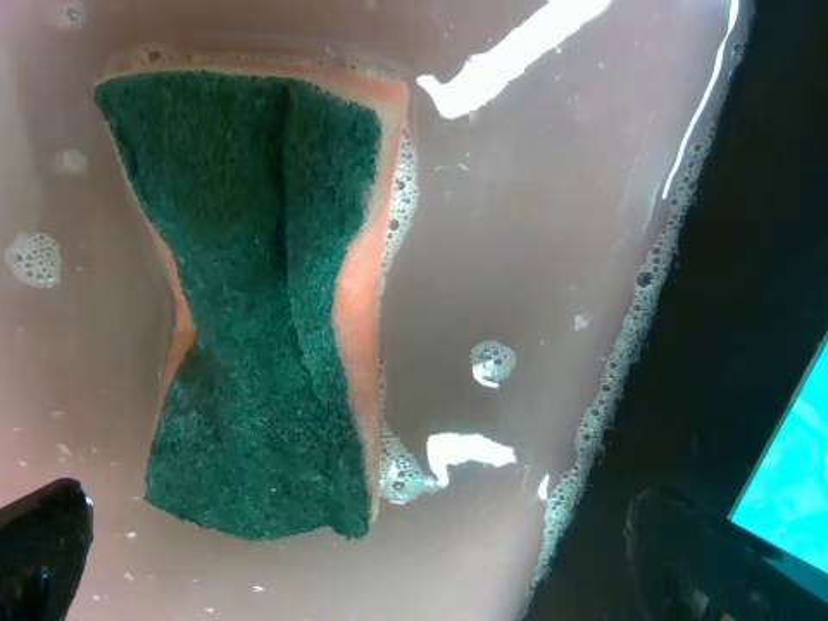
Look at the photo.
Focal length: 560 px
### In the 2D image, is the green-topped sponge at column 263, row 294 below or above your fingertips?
above

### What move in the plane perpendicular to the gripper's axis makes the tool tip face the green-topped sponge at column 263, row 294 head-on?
left 0.016 m, then up 0.033 m

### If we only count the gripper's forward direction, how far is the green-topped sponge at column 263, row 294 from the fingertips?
0.017 m

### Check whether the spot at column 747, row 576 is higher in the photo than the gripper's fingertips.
no

